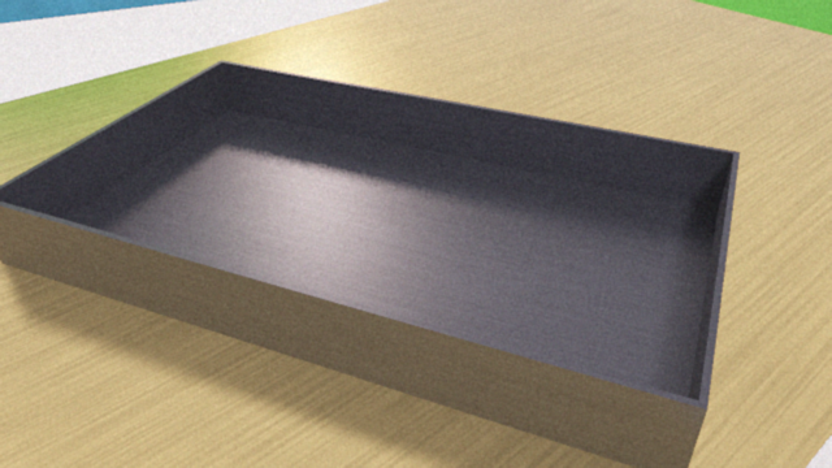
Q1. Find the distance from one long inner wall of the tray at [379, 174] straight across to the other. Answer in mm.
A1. 142mm

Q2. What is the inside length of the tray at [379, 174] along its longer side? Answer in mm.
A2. 244mm

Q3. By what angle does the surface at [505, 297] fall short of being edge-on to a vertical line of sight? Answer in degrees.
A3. 90 deg

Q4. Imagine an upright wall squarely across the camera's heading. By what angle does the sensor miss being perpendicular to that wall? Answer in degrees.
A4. 56 deg

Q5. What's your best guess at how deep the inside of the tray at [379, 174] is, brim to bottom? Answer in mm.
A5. 26mm

